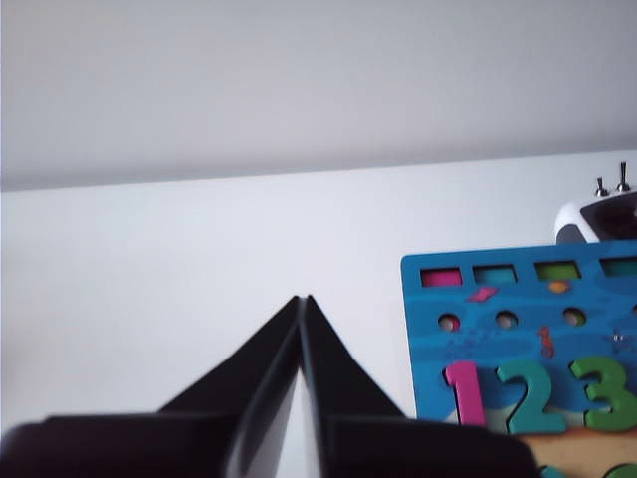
Between the spot at [226, 178] and the spot at [589, 213], the one that lies farther from the camera is the spot at [226, 178].
Between the spot at [47, 329] and the spot at [570, 149], the one that lies farther from the camera is the spot at [570, 149].
Between the spot at [10, 97] and the spot at [459, 385], the one that lies farther from the camera is the spot at [10, 97].
Looking through the camera, the spot at [528, 292] is about 0.29 m away.
The distance separating the spot at [47, 329] and the spot at [589, 213] is roughly 0.47 m.
Taking depth into account, the spot at [459, 385] and the spot at [570, 149] are 0.40 m apart.
